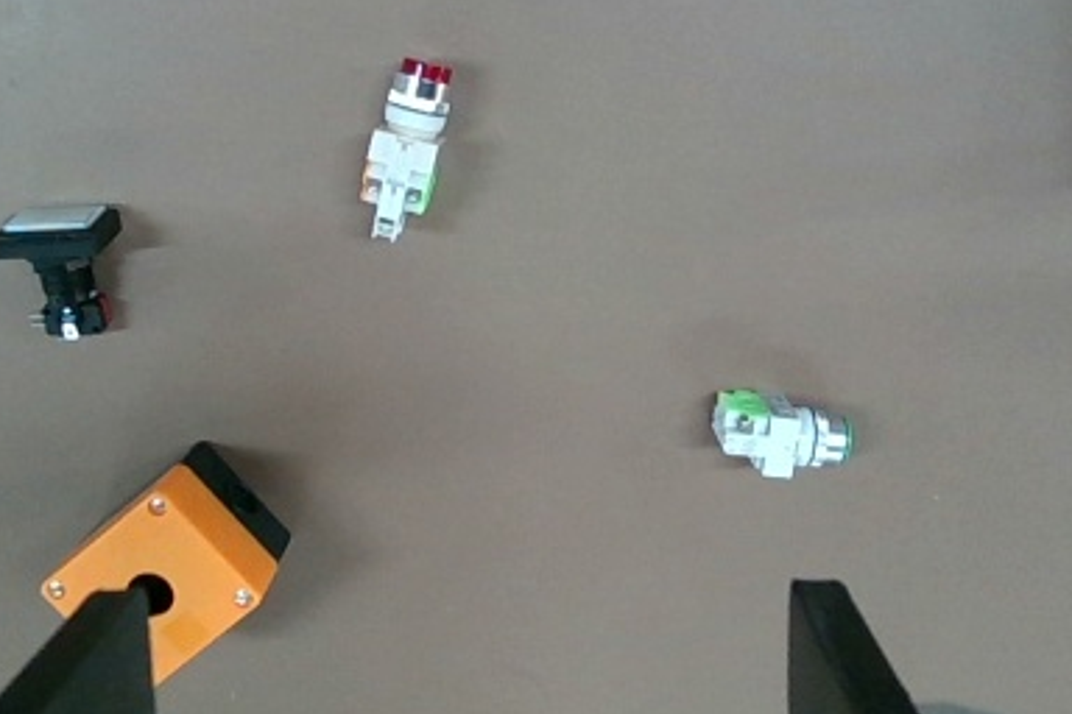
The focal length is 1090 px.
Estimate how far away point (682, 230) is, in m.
0.53
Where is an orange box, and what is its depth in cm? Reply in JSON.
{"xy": [166, 561], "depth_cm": 48.7}
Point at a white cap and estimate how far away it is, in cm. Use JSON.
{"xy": [65, 257], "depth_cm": 49.5}
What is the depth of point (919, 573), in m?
0.56
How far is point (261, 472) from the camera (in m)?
0.55
